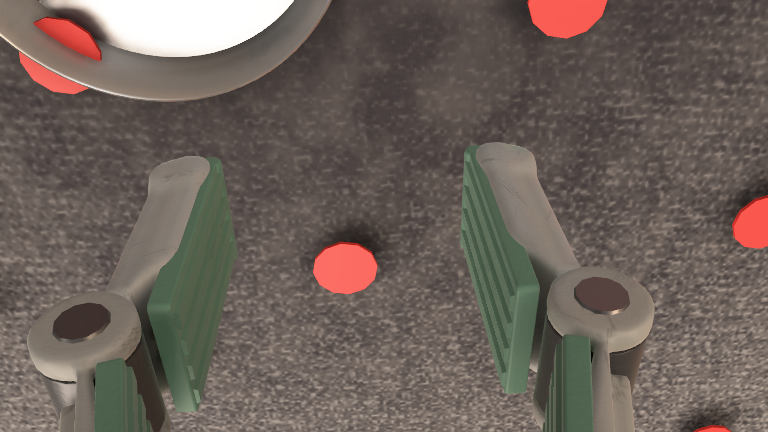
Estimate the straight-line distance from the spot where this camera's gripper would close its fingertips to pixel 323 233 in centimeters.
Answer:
44.1

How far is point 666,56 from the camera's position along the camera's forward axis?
50.5cm

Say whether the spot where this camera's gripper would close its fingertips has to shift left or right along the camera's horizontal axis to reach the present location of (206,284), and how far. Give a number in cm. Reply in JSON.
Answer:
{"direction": "left", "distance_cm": 2.4}

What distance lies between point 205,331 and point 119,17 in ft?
1.306

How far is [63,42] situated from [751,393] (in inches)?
27.65

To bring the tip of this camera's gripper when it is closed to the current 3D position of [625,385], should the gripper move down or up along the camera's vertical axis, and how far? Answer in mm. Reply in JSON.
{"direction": "down", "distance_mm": 19}

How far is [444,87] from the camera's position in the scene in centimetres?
50.8

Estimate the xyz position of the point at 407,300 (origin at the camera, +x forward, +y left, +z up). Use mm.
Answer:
(622, -21, -74)

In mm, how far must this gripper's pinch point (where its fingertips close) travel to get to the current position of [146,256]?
39

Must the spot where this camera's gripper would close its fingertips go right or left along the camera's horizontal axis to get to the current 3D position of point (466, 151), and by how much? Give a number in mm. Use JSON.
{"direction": "right", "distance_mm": 23}

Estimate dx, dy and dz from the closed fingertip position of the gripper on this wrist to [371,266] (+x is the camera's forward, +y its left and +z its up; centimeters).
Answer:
(43.2, 0.3, -3.6)

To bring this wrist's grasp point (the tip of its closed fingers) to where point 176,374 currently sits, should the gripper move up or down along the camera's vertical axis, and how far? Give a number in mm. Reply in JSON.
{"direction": "down", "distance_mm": 21}

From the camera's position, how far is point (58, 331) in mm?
98

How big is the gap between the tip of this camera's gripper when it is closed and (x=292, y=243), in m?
0.449

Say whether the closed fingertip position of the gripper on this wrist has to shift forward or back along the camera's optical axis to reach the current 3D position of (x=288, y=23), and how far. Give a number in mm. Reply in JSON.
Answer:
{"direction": "forward", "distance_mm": 318}

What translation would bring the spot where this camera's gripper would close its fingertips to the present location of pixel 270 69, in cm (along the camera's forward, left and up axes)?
(30.8, 6.4, 9.7)

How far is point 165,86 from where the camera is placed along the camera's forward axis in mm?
459

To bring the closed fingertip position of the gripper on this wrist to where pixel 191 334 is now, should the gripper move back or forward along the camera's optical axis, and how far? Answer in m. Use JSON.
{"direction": "back", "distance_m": 0.024}

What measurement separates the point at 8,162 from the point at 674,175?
20.13 inches

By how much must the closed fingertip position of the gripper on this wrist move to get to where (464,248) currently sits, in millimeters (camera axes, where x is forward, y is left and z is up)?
(11, -24, -2)
